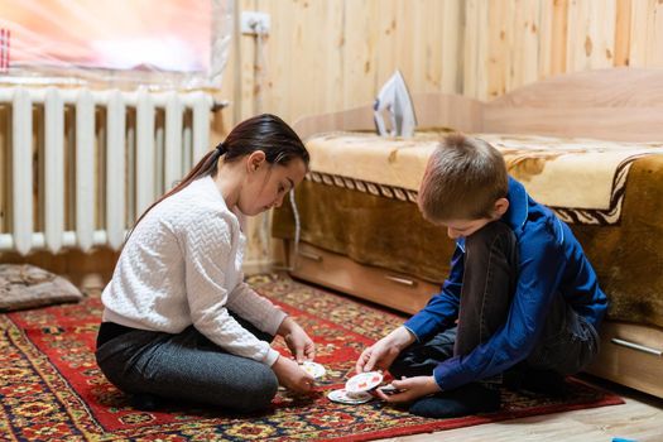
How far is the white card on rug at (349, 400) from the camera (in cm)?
163.3
